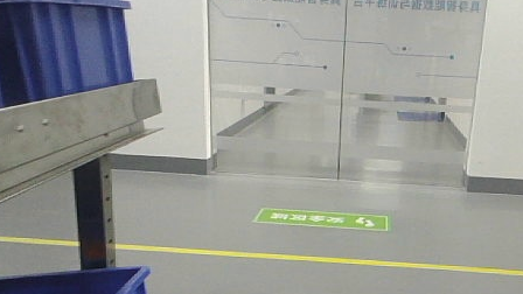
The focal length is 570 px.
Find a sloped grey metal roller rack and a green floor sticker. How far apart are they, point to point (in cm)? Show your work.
Sloped grey metal roller rack: pixel (44, 140), depth ≈ 77.7 cm
Green floor sticker: pixel (329, 219), depth ≈ 329.1 cm
Offset in the image plane ≈ 32.2 cm
Depth offset = 329.1 − 77.7 = 251.4 cm
Total distance = √(offset in the image plane² + depth offset²) = √(32.2² + 251.4²) = 253.5 cm
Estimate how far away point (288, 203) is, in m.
3.560
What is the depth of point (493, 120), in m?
3.921
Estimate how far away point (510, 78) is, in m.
3.840
